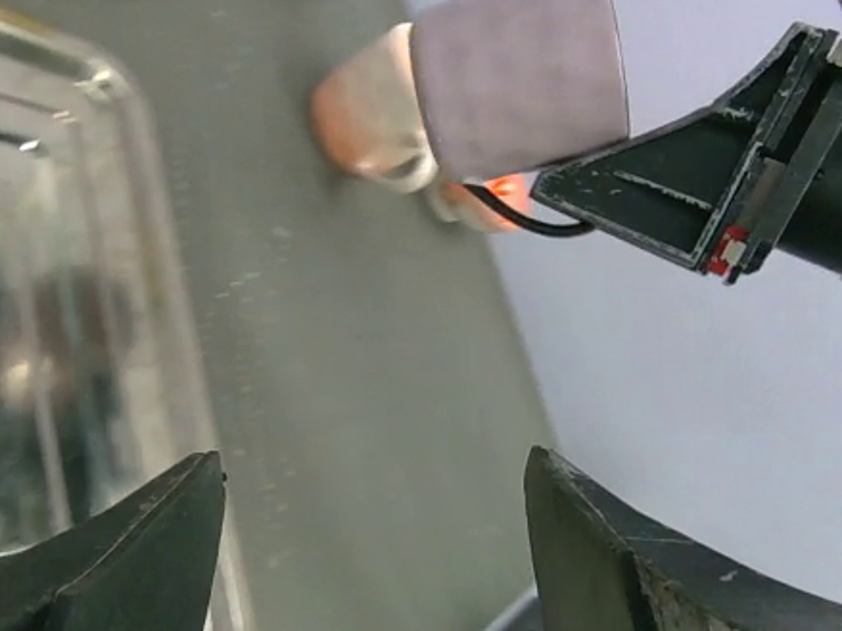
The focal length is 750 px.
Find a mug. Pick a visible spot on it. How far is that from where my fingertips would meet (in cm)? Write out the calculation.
Where the fingertips would meet: pixel (371, 470), depth ≈ 14.9 cm
Mug: pixel (363, 108), depth ≈ 54.0 cm
Forward = object depth - fingertip depth = 54.0 - 14.9 = 39.1 cm
Right of the fingertips ≈ -0.3 cm
Down from the fingertips ≈ -21.1 cm
Total distance = √(forward² + right² + down²) = √(39.1² + (-0.3)² + (-21.1)²) = 44.4 cm
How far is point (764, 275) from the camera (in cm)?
68.5
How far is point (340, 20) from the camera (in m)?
0.660
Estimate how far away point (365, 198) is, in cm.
60.3
